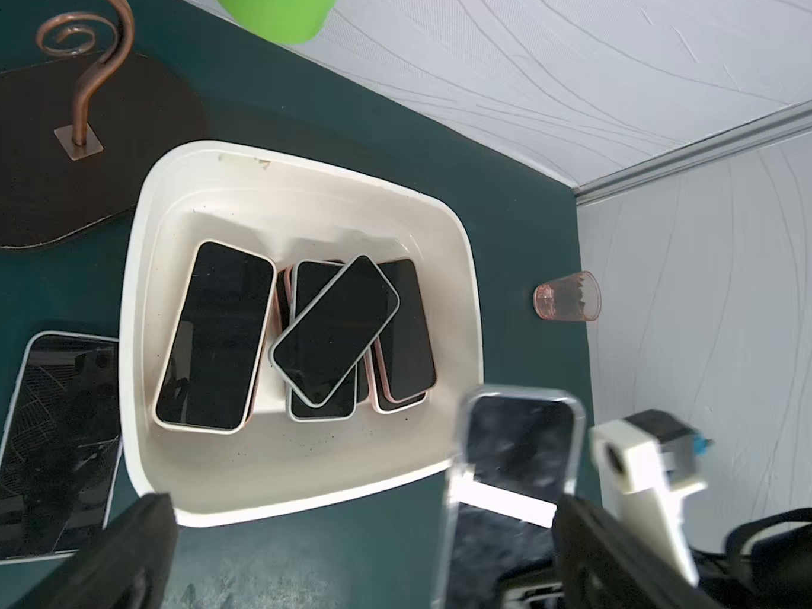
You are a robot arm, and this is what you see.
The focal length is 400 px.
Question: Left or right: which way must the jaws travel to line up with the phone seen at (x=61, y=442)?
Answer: Left

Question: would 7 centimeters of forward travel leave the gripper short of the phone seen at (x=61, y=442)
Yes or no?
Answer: Yes

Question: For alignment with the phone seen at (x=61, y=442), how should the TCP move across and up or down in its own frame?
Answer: 22.7 centimeters to the left, 14.0 centimeters down

